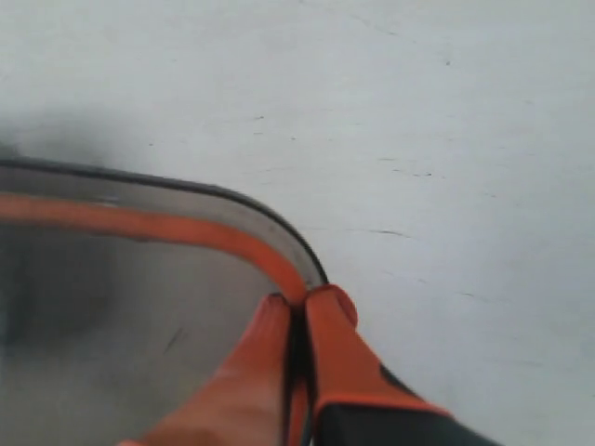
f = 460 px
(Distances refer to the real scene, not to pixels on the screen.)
(1) How far is it from the point at (33, 46) over to the point at (589, 303)? Tell me briefly.
Solution: Somewhere around 14.2 inches.
(2) Between the point at (329, 41) and the point at (575, 183), how far is it? Tell me briefly.
Solution: Looks like 6.2 inches.
(3) Check: the point at (71, 125) nearer than 7 inches to camera?
Solution: no
(4) Which is the closer of the two, the point at (33, 46) or the point at (589, 303)? Tell me briefly.
Solution: The point at (589, 303) is nearer the lens.
(5) From the camera, how far is the point at (497, 228)? Tell me briefly.
Solution: 9.9 inches from the camera.
(6) What's the distance to the point at (575, 183) from the camera position? Tell me briefly.
Solution: 9.8 inches from the camera.
(7) Let me know the depth of the point at (526, 163). Tell me briefly.
Solution: Depth: 9.9 inches.
